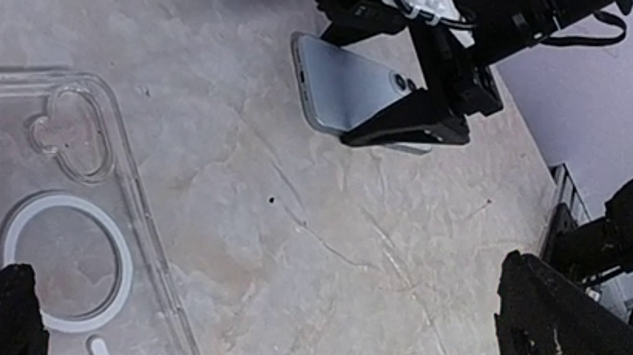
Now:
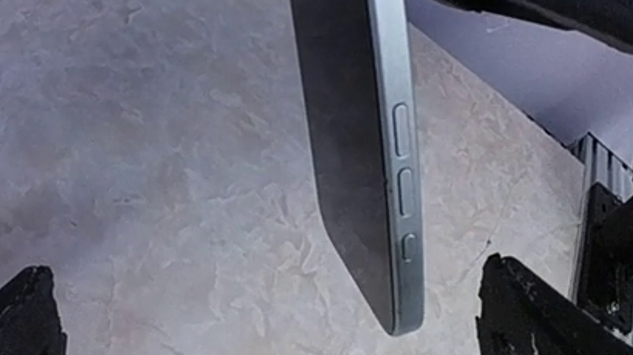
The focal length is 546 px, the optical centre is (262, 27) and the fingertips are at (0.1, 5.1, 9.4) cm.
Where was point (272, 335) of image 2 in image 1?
[347, 193]
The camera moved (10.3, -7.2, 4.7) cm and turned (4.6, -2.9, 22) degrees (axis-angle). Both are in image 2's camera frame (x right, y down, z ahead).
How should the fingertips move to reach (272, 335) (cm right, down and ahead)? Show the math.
In image 1: (347, 193)
Lens distortion: large, but it has little effect on this depth
Corrected for the turn = (347, 193) rotated by (-4.6, 2.9, -22) degrees = (444, 192)
Parallax in x = 444 - 272 = 172 px
Pixels from centre = 444 - 262 = 182 px
Depth = (focal length * move right - pixels from centre * move ahead) / parallax = (546 * 10.3 - 182 * 4.7) / 172 = (5623.8 - 855.4) / 172 = 4768.4 / 172 = 27.7 cm
Right of the camera ~ 0.6 cm
Down from the camera ~ 17.6 cm
Offset = (right, down, depth) - fingertips = (0.6, 17.6, 27.7) - (0.1, 5.1, 9.4) = (0.5, 12.5, 18.3) cm
Would the fingertips close on that exact spot? no
